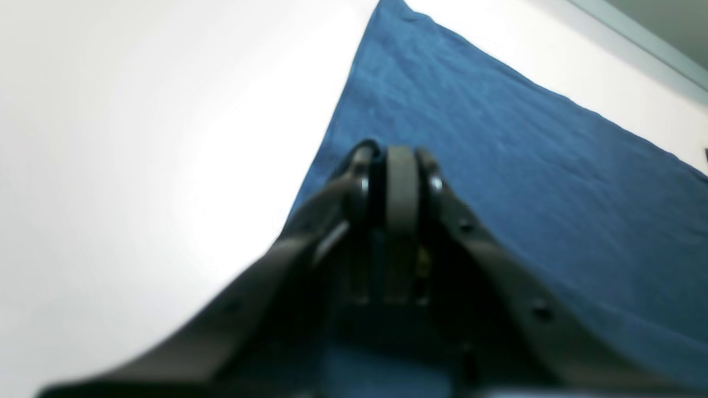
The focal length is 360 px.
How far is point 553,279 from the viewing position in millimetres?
242

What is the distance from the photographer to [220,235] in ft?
0.631

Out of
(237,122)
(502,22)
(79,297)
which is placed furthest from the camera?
(502,22)

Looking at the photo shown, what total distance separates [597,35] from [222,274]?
0.522m

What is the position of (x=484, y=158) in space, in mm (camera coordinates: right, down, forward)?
(101, -31, 272)

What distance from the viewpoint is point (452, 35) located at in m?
0.331

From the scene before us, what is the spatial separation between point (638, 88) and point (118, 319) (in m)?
0.540

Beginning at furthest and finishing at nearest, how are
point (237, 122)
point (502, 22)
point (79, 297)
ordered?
point (502, 22), point (237, 122), point (79, 297)

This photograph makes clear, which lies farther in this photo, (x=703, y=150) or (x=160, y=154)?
(x=703, y=150)

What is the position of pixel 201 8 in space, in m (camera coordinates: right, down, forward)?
(-0.104, -0.132, 0.259)

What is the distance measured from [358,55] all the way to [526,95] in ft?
0.538

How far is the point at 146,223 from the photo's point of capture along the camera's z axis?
18.5cm

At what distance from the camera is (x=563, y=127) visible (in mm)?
321

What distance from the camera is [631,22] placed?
1.605 feet

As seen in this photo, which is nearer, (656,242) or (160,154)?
(160,154)

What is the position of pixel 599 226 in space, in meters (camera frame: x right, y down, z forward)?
(0.201, 0.022, 0.279)

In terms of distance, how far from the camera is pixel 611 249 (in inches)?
10.72

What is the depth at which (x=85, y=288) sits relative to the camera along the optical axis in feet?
0.545

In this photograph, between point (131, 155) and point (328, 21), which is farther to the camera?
point (328, 21)

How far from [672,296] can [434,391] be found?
0.231m

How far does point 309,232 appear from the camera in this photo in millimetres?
85

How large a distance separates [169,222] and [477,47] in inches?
11.95

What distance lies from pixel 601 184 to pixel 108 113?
0.363 meters
